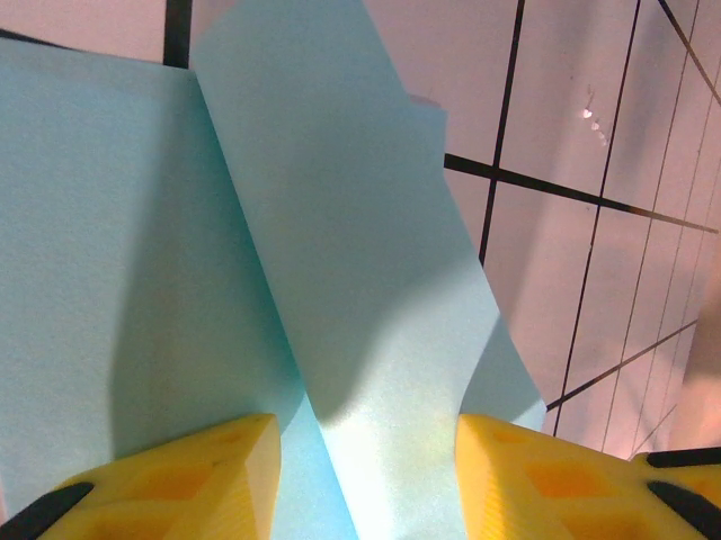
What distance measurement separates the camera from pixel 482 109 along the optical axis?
128mm

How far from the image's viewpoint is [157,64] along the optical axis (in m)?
0.067

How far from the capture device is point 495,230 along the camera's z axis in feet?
0.477

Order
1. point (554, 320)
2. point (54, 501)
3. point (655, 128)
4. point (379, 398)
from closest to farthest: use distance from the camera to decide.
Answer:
point (54, 501), point (379, 398), point (554, 320), point (655, 128)

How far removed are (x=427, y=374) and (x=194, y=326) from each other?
4.4cm

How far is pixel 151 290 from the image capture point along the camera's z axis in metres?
0.073

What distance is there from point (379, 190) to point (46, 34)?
0.050 m

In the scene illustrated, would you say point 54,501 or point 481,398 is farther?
point 481,398

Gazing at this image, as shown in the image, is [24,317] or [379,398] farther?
[379,398]

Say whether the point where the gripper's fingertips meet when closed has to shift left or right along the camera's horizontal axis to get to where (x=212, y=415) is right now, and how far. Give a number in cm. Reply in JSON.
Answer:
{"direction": "left", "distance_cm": 2.9}

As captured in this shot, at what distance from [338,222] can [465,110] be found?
0.069 meters

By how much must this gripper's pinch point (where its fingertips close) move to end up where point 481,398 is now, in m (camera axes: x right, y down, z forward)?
(0.024, -0.008, -0.003)

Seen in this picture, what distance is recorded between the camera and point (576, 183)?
0.185 meters

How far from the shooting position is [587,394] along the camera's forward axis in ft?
0.834

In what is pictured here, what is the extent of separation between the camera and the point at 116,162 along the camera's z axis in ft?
0.215

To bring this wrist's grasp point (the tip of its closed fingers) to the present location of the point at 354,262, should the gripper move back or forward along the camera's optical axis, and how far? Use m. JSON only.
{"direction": "back", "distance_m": 0.017}

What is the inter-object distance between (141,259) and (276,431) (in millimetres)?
44

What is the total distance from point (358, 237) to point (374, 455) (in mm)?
44

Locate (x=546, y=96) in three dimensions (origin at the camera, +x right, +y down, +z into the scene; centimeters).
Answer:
(6.5, -6.1, 15.3)

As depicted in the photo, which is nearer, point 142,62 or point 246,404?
point 142,62

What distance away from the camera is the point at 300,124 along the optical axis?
0.234 feet

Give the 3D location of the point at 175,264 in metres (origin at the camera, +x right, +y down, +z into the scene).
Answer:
(-0.031, -0.001, 0.075)

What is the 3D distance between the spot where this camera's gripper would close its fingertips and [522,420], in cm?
3.4

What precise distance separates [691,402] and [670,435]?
51 millimetres

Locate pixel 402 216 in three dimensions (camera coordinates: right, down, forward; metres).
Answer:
(0.008, -0.010, 0.077)

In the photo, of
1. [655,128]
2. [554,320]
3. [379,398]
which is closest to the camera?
[379,398]

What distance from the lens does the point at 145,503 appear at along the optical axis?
0.060m
